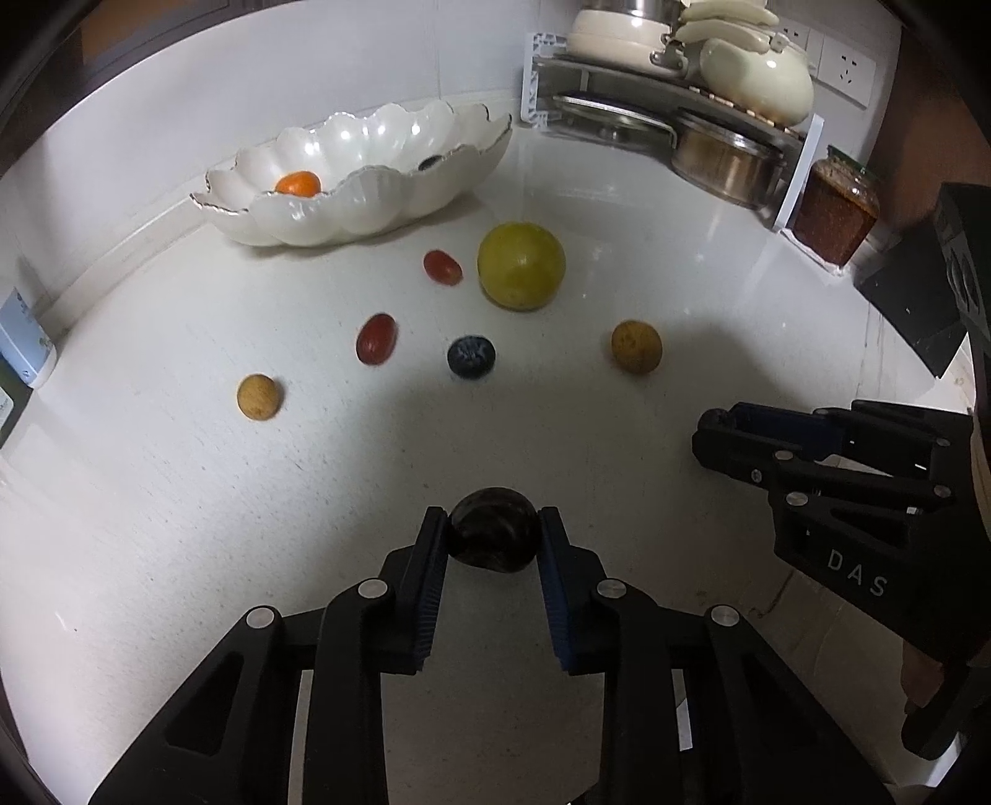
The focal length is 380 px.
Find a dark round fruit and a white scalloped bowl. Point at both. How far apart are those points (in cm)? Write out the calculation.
Dark round fruit: pixel (493, 526), depth ≈ 10.6 cm
White scalloped bowl: pixel (387, 169), depth ≈ 17.7 cm
Gap in the image plane ≈ 18.3 cm
Depth gap = 17.7 - 10.6 = 7.1 cm
Distance = √(gap in the image plane² + depth gap²) = √(18.3² + 7.1²) = 19.6 cm
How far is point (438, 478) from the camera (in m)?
0.153
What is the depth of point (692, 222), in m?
0.299
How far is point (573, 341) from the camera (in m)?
0.197
